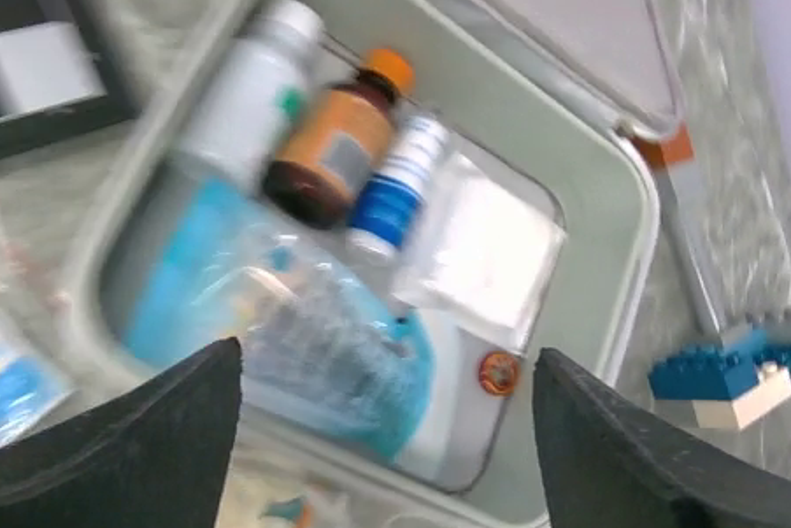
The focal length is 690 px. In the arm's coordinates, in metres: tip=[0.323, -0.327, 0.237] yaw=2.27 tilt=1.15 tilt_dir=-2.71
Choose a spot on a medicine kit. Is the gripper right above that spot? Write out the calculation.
Medicine kit: pixel (488, 64)
Spot straight below the gripper: (177, 385)
Error right in the picture: about 0.125 m
Error up in the picture: about 0.166 m
Picture right, in the arm's axes = (cos(yaw), sin(yaw)) = (cos(2.27), sin(2.27)) = (-0.644, 0.765)
Picture up, in the arm's axes = (-sin(yaw), cos(yaw)) = (-0.765, -0.644)
Move = error right * picture right + error up * picture up = 0.125 * (-0.644, 0.765) + 0.166 * (-0.765, -0.644) = (-0.207, -0.011) m
Target = tip + move = (0.323, -0.327) + (-0.207, -0.011) = (0.116, -0.338) m
Distance to move = sqrt((-0.207)^2 + (-0.011)^2) = 0.207 m
Lined up (within 0.02 m)? 0.207 >= 0.02, so no
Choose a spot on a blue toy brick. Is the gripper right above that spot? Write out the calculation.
Blue toy brick: pixel (702, 371)
Spot straight below the gripper: (177, 385)
Error right in the picture: about 0.321 m
Error up in the picture: about 0.018 m
Picture right, in the arm's axes = (cos(yaw), sin(yaw)) = (cos(2.27), sin(2.27)) = (-0.644, 0.765)
Picture up, in the arm's axes = (-sin(yaw), cos(yaw)) = (-0.765, -0.644)
Move = error right * picture right + error up * picture up = 0.321 * (-0.644, 0.765) + 0.018 * (-0.765, -0.644) = (-0.220, 0.234) m
Target = tip + move = (0.323, -0.327) + (-0.220, 0.234) = (0.103, -0.093) m
Distance to move = sqrt((-0.220)^2 + 0.234^2) = 0.321 m
Lined up (within 0.02 m)? 0.321 >= 0.02, so no
